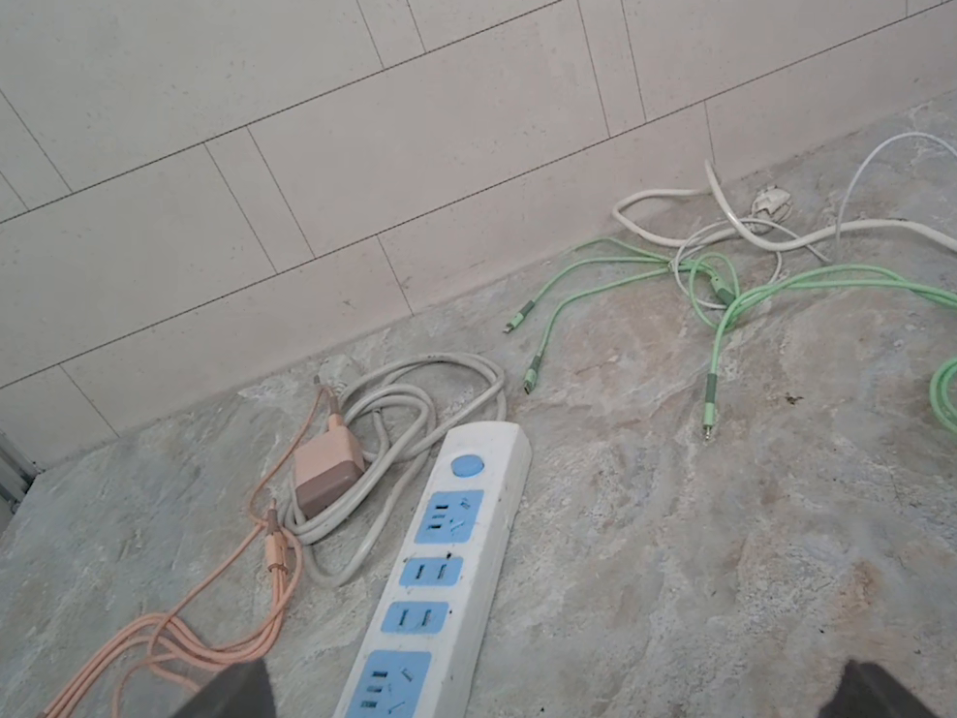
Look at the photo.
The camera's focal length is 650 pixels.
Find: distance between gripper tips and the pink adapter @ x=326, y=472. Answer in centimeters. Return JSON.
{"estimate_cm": 35.7}

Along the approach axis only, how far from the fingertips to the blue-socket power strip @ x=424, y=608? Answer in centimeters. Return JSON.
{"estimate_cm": 15.7}

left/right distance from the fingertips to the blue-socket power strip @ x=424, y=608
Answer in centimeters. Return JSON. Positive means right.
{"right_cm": -6.2}

